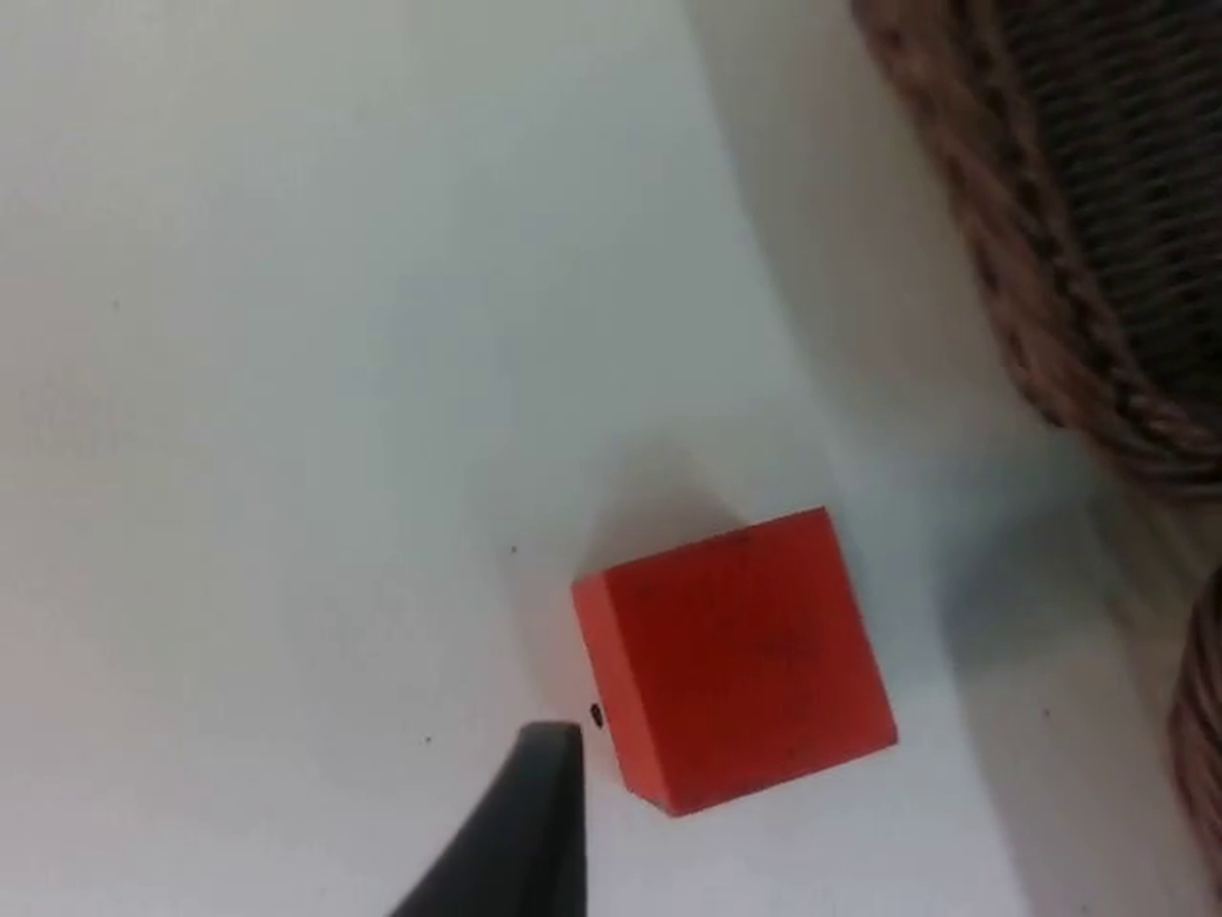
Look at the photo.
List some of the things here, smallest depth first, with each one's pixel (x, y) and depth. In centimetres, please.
red cube: [728, 665]; 22.8 cm
brown wicker basket: [1075, 146]; 30.1 cm

